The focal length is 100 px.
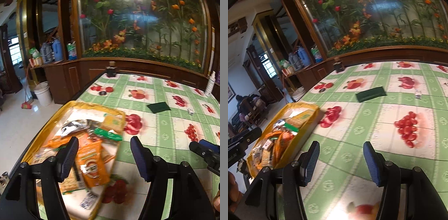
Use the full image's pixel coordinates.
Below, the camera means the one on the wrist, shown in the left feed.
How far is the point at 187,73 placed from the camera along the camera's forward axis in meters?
1.001

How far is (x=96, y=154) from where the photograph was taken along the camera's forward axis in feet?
0.603

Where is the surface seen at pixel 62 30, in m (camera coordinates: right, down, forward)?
(-0.653, -1.131, 1.031)

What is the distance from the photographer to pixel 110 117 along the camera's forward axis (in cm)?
27.6

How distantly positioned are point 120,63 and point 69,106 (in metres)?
1.076

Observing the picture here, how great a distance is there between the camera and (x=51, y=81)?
1.440 m

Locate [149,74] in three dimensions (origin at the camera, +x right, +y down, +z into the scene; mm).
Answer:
(489, -442, 1179)

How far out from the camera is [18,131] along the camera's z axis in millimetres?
1175

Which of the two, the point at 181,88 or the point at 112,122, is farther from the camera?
the point at 181,88

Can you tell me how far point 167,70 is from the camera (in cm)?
108.2

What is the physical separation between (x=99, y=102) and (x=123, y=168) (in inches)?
10.36

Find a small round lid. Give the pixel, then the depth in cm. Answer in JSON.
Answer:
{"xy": [103, 93], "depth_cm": 45.1}

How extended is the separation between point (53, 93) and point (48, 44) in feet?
2.806

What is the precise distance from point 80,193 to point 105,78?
56.8 centimetres

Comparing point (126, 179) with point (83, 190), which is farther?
point (126, 179)

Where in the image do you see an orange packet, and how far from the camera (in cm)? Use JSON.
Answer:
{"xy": [91, 162], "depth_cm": 17.9}

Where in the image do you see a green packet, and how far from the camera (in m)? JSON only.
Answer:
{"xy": [109, 134], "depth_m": 0.215}

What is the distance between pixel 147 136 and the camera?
27.0 centimetres

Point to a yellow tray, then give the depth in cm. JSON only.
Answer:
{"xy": [82, 104], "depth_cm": 32.2}

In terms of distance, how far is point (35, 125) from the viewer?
1306 millimetres
